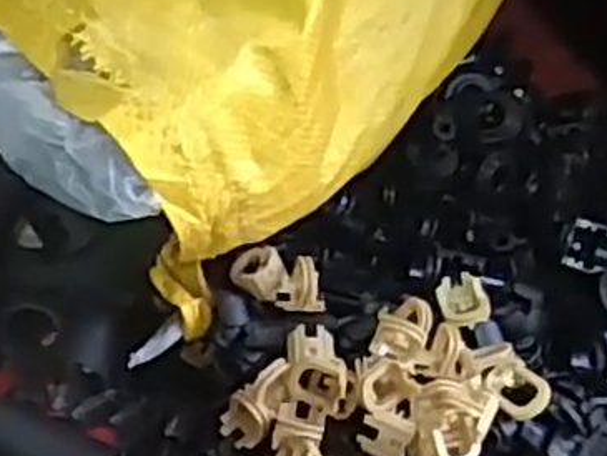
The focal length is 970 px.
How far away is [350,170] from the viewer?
0.448m

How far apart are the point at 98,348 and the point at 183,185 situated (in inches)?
4.55

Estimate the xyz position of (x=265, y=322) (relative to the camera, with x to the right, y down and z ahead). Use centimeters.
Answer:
(-1.8, 4.3, 44.5)

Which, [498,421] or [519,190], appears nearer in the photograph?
[498,421]

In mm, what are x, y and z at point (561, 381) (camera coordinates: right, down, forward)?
(116, 70, 451)

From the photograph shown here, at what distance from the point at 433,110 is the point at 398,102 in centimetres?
5.3

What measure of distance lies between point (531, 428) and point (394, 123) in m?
0.150

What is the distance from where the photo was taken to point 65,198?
1.271 ft

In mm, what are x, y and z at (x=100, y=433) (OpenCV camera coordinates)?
(-96, 97, 447)

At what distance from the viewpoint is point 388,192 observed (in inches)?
20.13

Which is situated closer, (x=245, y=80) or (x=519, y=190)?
(x=245, y=80)

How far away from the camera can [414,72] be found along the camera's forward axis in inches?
18.10

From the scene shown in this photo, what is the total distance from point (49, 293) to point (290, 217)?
0.390 ft

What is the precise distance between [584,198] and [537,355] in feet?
0.308

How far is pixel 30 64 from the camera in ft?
1.414

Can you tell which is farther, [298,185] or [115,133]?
[298,185]

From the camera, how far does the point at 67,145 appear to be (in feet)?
1.246

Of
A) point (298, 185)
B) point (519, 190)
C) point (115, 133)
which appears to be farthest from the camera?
point (519, 190)

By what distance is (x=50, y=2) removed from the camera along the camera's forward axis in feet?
1.394

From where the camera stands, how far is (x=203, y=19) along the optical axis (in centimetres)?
40.5

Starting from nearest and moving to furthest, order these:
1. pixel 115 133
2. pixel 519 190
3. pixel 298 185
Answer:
pixel 115 133, pixel 298 185, pixel 519 190

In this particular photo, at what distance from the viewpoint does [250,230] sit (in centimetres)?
42.5

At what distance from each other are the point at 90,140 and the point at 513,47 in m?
0.358
